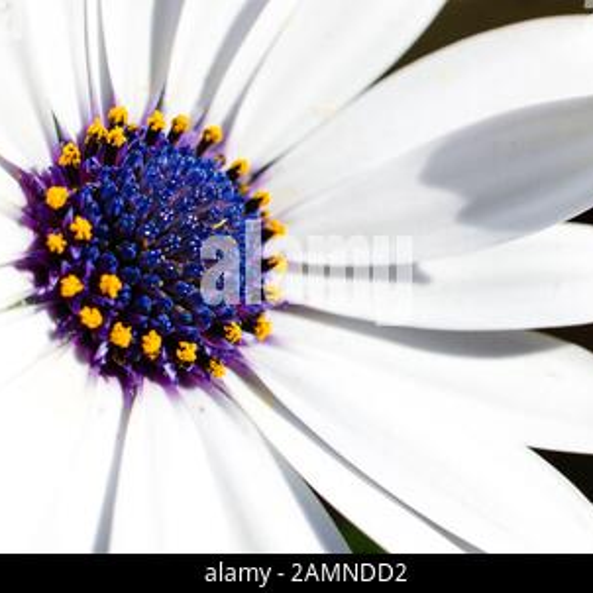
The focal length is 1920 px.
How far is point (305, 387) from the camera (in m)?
0.10
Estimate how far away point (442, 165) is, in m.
0.10
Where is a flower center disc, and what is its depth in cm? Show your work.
Position in the image: (146, 250)
Edges: (110, 110), (187, 381)
Size in pixels = √((187 − 110)² + (381 − 110)²) = 282 px
Physical size ≈ 1.5 cm
Depth = focal length × physical size ÷ size in pixels = 1920 × 1.5 ÷ 282 = 10.2 cm
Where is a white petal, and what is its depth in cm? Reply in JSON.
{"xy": [495, 385], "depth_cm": 9.9}
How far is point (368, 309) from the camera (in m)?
0.10
